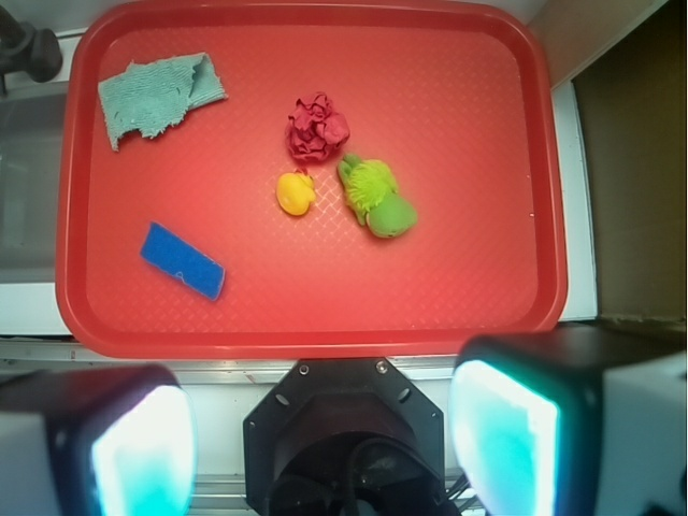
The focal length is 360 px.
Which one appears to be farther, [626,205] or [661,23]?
[626,205]

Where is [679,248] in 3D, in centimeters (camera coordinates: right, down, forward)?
(26.4, -1.1, 23.8)

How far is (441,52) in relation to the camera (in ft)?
1.013

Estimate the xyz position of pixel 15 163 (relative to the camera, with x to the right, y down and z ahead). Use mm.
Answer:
(-270, -86, 283)

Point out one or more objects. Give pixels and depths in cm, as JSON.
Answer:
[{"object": "red tray", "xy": [323, 339], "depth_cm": 27.6}, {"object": "smooth yellow rubber duck", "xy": [296, 192], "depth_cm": 26.8}, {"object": "blue cloth", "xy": [156, 95], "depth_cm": 28.0}, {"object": "fuzzy green plush turtle", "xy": [377, 197], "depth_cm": 26.2}, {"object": "bright-blue sponge block", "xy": [183, 260], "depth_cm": 26.5}]

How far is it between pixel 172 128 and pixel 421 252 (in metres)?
0.230

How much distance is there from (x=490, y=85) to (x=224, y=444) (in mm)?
383

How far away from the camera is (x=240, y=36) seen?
0.975ft

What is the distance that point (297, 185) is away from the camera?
0.268 meters

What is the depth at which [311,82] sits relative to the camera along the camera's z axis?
0.298 m

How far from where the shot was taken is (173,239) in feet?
0.877

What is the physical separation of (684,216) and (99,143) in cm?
45.8

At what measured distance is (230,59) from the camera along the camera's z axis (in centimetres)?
29.5

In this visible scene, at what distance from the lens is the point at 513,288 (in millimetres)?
297

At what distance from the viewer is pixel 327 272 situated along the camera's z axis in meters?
0.287

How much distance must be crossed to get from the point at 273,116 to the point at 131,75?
4.82 inches
